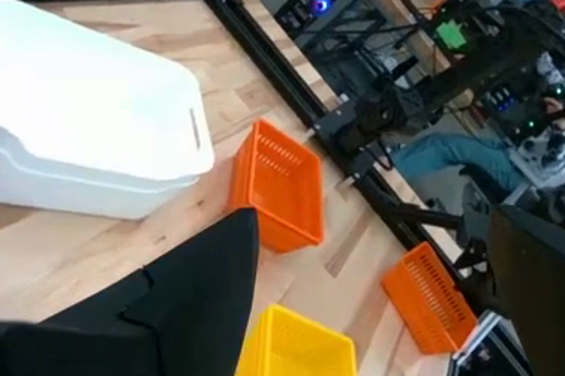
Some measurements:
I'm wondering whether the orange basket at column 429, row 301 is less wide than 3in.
No

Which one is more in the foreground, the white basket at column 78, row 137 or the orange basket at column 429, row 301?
The white basket

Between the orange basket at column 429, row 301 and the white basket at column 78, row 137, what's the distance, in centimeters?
60cm

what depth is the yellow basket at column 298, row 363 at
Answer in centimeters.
51cm

